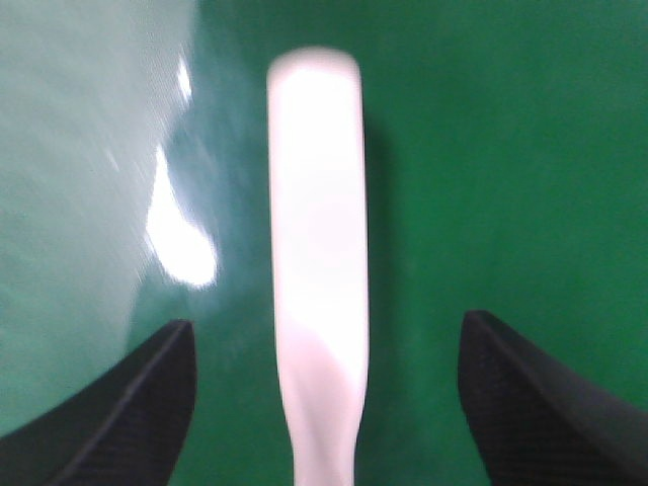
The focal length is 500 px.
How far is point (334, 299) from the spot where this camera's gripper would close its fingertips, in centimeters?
7.9

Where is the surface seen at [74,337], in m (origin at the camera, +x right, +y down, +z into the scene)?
(-0.126, 0.056, 0.253)

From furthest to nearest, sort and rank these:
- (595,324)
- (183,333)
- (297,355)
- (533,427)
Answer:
1. (595,324)
2. (297,355)
3. (183,333)
4. (533,427)

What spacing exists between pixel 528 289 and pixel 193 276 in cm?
17.1

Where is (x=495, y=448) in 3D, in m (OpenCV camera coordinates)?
(0.032, 0.042, 0.095)

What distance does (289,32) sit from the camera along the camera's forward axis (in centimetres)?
26.4

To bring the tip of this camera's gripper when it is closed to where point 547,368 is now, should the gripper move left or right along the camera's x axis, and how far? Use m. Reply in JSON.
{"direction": "right", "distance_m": 0.041}

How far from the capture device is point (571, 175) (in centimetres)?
26.0

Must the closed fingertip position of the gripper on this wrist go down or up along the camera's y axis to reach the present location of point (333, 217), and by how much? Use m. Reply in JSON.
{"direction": "up", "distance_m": 0.034}

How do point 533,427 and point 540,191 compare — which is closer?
point 533,427

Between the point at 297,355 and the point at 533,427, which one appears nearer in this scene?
the point at 533,427

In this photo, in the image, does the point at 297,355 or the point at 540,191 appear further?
the point at 540,191

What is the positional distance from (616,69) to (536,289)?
124 millimetres

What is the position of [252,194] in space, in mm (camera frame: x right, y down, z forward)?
(-37, -16, 258)

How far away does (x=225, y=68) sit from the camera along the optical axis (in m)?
0.262

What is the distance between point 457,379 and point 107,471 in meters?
0.073

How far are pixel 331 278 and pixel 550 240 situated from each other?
0.127 metres

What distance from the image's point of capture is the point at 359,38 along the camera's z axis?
26.5 cm

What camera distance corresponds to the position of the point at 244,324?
25.4 centimetres

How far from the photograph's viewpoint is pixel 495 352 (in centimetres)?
9.9

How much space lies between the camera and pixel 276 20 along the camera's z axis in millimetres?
264

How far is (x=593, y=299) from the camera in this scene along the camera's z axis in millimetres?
256

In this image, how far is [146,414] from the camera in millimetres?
85

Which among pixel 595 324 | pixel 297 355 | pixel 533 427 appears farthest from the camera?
pixel 595 324

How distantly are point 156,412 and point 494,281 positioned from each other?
0.204 metres

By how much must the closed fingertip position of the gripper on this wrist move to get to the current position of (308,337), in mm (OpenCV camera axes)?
(-6, 13, 71)
